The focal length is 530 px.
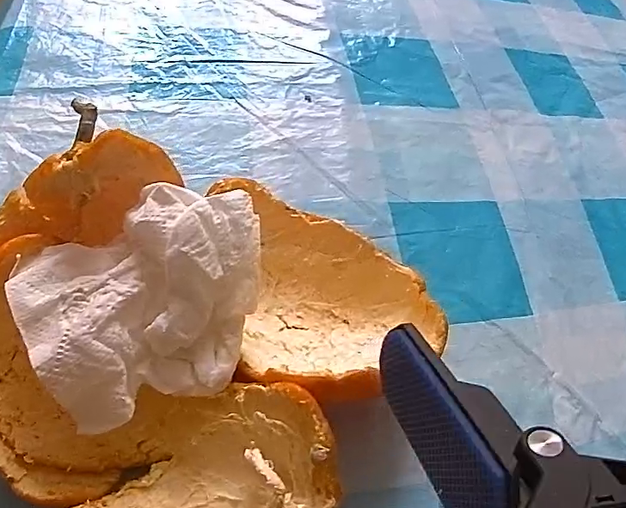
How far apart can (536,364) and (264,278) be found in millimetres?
115

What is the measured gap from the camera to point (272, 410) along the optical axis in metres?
0.138

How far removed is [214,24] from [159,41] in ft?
0.109

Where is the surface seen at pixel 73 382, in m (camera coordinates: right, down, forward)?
(-0.057, 0.033, 0.120)

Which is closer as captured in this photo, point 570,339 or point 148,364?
point 148,364

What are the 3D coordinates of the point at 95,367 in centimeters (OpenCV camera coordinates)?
(-5.2, 3.0, 12.2)

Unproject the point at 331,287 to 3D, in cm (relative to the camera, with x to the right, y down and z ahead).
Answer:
(0.7, 1.2, 18.8)

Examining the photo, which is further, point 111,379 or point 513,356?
point 513,356

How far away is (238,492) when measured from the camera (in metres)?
0.138

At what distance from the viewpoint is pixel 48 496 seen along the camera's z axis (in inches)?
4.68

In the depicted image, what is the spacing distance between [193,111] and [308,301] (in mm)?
104

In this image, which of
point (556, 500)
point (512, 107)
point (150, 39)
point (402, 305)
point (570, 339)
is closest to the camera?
point (556, 500)

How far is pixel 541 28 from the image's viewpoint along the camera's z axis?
1.066 feet

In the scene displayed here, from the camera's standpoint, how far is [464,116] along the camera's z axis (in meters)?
0.261

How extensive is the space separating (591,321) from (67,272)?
0.685ft

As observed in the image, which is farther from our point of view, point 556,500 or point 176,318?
point 176,318

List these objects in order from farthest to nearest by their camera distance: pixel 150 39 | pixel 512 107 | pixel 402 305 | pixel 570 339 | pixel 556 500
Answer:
pixel 512 107
pixel 150 39
pixel 570 339
pixel 402 305
pixel 556 500

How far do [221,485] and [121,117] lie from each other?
16.1 cm

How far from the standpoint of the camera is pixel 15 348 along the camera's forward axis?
134 millimetres

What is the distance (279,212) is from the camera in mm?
187

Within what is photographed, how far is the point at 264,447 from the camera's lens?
13.8cm

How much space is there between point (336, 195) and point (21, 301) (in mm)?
134

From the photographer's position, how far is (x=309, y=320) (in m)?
0.184
